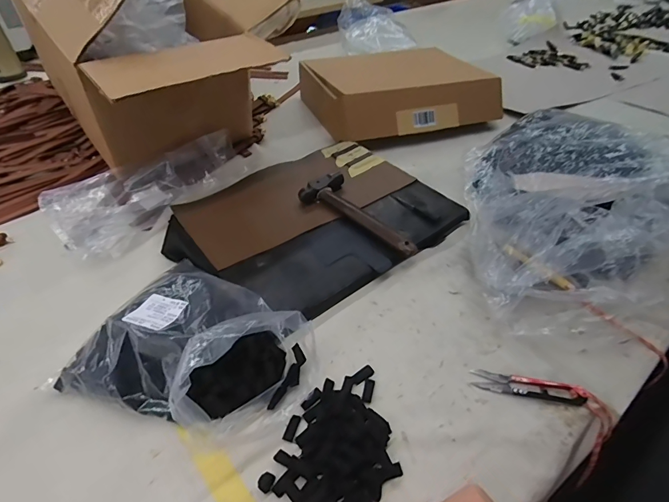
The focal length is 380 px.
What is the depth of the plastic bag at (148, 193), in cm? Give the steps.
Edge pixels: (46, 219), (235, 155)
True size: about 31.6 cm
Size in the image = sqrt((235 - 46)^2 + (219 - 155)^2) = 200 px
Distance = focal length * true size / size in the image = 380 * 31.6 / 200 = 60.0 cm
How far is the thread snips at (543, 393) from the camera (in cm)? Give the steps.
Edge pixels: (475, 382), (585, 403)
True size: about 11.3 cm
Size in the image = sqrt((585 - 475)^2 + (403 - 382)^2) = 112 px
Distance = focal length * true size / size in the image = 380 * 11.3 / 112 = 38.3 cm
